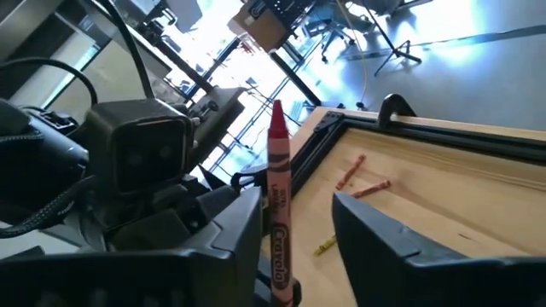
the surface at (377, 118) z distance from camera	495mm
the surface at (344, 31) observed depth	3156mm
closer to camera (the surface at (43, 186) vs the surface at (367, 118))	the surface at (43, 186)
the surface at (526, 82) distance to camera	1334mm
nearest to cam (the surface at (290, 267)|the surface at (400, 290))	the surface at (400, 290)
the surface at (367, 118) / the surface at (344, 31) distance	2985mm
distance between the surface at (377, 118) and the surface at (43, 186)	466mm
